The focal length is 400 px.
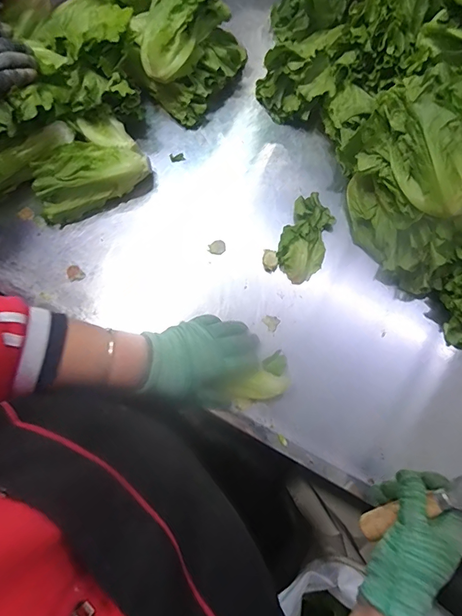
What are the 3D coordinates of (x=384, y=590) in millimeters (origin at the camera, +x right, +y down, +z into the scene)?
(131, 238, 349)

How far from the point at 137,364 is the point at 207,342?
0.087m

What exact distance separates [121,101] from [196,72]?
125 millimetres

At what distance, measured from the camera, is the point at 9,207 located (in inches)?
23.42

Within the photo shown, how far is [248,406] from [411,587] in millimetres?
240

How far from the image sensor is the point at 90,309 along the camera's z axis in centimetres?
55.7

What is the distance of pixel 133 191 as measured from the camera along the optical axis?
0.582 metres

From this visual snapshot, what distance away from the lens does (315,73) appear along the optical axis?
1.866ft

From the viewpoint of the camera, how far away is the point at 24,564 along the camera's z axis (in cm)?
20.5

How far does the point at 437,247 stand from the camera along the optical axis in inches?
18.34

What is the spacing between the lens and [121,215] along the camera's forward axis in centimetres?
58.7

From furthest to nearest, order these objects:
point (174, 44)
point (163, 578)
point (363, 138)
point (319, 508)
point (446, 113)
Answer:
point (319, 508)
point (174, 44)
point (363, 138)
point (446, 113)
point (163, 578)

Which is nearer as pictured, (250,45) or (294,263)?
(294,263)

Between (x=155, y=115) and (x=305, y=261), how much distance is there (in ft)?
1.097

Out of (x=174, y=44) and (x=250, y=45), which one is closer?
(x=174, y=44)

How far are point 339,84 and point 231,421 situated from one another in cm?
47.6

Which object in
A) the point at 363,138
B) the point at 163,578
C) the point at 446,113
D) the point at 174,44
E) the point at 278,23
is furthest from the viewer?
the point at 278,23

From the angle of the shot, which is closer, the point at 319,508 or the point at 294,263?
the point at 294,263

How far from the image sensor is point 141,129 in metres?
0.605

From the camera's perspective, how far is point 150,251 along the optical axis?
575 millimetres

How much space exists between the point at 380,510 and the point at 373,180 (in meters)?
0.392

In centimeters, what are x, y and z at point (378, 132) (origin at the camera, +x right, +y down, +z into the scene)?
(18.6, -22.0, 47.6)

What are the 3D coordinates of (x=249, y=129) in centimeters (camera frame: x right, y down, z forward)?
(2.9, -28.0, 61.0)
